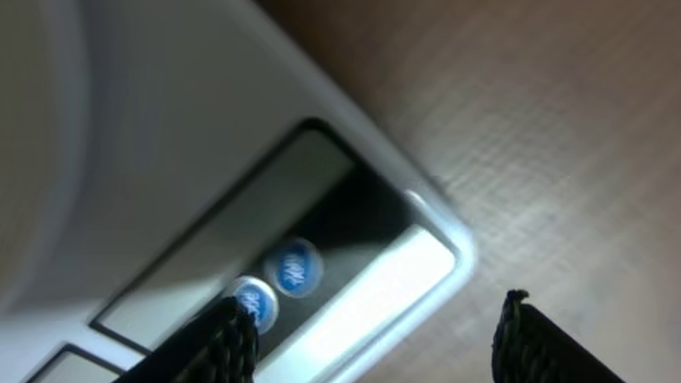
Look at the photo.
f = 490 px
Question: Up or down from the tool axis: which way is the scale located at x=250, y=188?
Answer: For pointing at the scale located at x=250, y=188, the required vertical shift in the end effector's frame is up.

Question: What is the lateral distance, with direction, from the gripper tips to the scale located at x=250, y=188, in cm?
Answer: 2.6 centimeters to the left to line up with the scale located at x=250, y=188.

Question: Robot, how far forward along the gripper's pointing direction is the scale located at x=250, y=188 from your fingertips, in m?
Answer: About 0.018 meters, forward only.

